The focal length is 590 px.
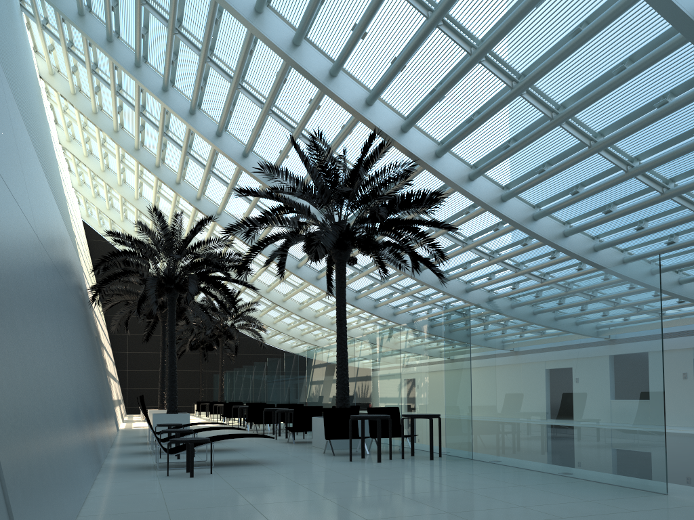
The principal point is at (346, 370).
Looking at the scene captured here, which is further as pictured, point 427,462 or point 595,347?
point 427,462

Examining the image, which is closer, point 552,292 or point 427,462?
point 552,292

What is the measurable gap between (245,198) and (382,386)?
38.2ft

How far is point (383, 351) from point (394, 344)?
12.6 inches

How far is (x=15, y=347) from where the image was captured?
4.29 metres

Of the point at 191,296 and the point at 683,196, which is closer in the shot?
the point at 683,196

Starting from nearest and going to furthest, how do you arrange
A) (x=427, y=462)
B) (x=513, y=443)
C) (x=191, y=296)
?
1. (x=513, y=443)
2. (x=427, y=462)
3. (x=191, y=296)

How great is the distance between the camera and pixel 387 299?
24.7 metres

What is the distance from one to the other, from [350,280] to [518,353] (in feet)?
50.1

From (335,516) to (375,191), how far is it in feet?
27.6

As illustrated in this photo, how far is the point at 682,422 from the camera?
19.9 metres

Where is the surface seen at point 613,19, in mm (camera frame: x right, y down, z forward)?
(3840, -5056, 8530)

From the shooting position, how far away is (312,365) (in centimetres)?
1809

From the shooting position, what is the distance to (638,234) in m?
13.5

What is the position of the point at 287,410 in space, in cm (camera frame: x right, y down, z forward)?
(-150, 104, 1499)

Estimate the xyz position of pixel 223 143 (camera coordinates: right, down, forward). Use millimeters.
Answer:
(-3722, -6843, 17877)

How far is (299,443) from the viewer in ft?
46.0

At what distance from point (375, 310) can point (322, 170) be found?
45.1ft

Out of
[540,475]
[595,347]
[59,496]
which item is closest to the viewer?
[59,496]

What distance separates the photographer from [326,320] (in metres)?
31.5

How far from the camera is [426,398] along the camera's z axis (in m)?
11.7

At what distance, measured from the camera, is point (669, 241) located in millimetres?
13737

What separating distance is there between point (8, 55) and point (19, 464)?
919cm
